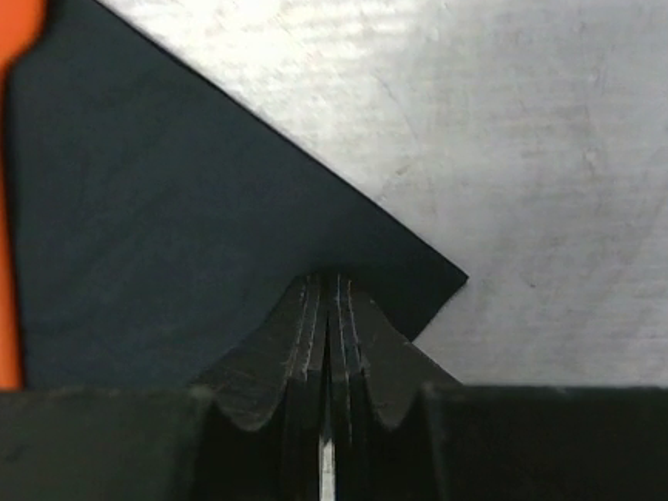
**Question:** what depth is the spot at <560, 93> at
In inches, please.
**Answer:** 5.2

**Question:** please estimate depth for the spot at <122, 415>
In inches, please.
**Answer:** 1.3

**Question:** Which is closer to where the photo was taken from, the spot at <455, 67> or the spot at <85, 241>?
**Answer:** spot at <455, 67>

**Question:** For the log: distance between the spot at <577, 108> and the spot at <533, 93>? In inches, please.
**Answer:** 0.4

